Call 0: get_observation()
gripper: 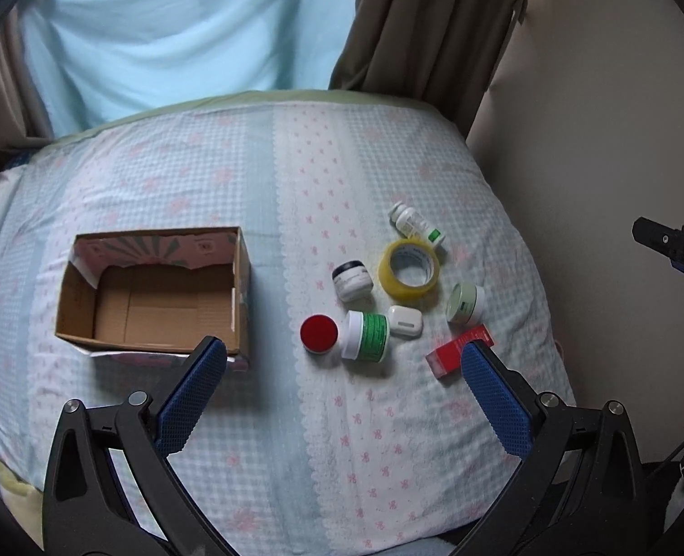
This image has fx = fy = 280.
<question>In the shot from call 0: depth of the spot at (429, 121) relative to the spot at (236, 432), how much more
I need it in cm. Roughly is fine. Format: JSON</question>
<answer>{"result_cm": 35}</answer>
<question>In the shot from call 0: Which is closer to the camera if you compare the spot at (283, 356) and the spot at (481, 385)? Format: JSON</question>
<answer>{"result": "spot at (481, 385)"}</answer>
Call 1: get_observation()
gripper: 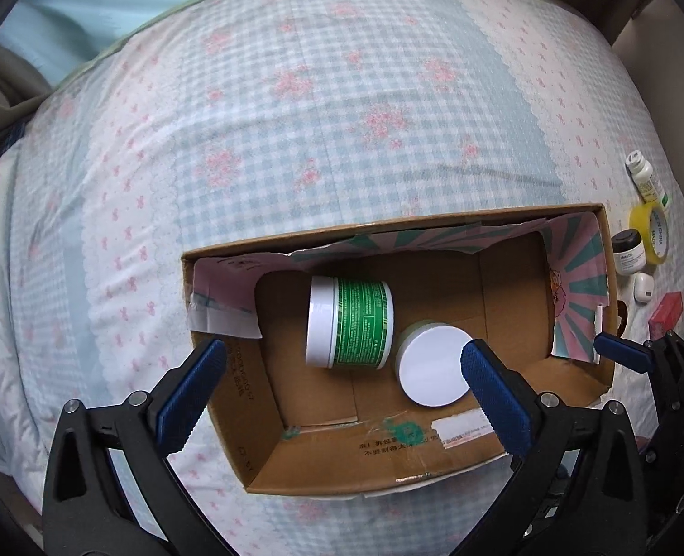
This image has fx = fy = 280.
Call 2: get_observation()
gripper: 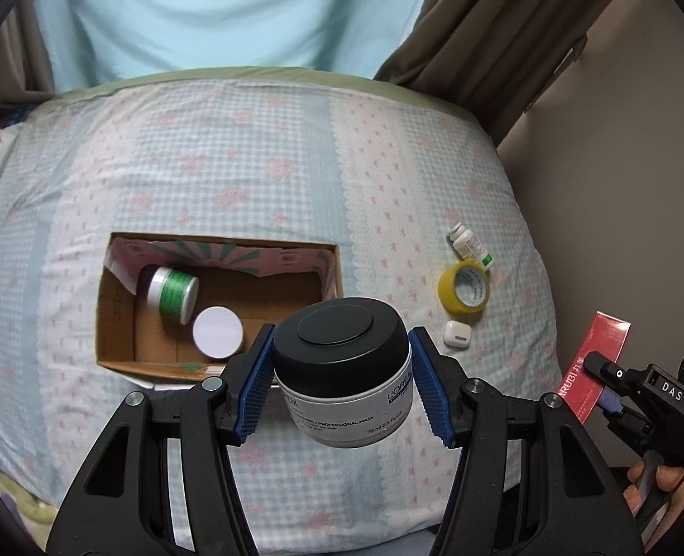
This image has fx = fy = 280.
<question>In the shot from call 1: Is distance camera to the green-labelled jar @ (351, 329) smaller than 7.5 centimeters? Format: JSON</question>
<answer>{"result": false}</answer>
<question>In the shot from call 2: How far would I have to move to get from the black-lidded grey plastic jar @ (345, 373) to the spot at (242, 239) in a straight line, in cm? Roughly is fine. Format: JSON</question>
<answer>{"result_cm": 28}</answer>
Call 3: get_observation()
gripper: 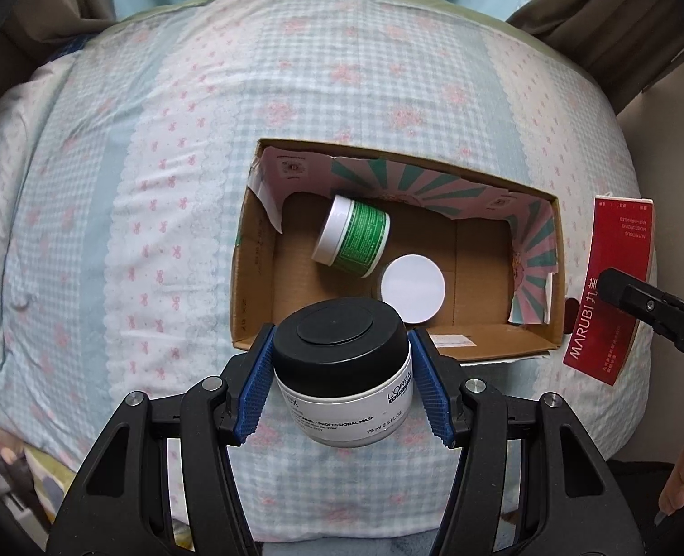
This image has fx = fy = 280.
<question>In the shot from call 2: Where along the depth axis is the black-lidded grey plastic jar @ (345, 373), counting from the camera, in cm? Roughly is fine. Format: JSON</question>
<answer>{"result_cm": 8}</answer>
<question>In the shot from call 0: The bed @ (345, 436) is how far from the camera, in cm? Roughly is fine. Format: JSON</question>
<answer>{"result_cm": 35}</answer>
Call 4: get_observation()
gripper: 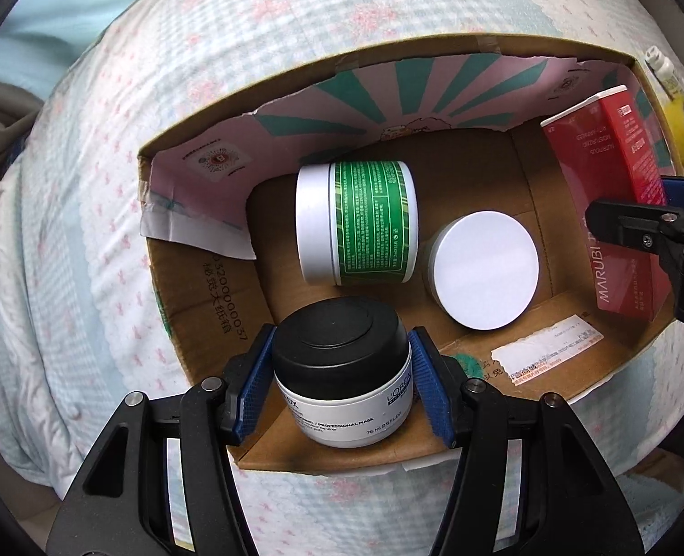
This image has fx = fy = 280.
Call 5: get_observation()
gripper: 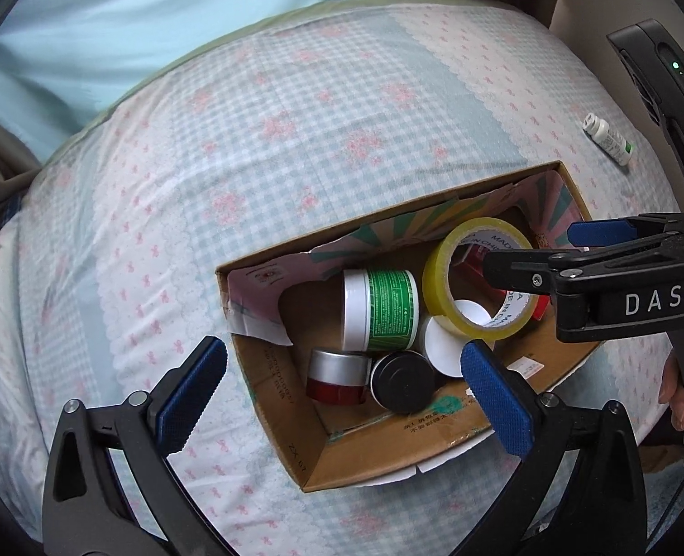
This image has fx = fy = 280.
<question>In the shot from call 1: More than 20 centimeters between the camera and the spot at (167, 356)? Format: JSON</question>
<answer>{"result": true}</answer>
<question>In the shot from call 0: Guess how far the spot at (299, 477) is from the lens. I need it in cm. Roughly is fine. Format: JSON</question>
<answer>{"result_cm": 31}</answer>
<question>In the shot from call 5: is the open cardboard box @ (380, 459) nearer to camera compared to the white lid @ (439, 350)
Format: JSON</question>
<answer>{"result": true}</answer>
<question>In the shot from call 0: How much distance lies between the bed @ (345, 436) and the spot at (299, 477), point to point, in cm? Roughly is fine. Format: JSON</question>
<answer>{"result_cm": 9}</answer>
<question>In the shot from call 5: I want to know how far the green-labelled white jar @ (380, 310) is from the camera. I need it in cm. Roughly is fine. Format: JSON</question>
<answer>{"result_cm": 20}</answer>
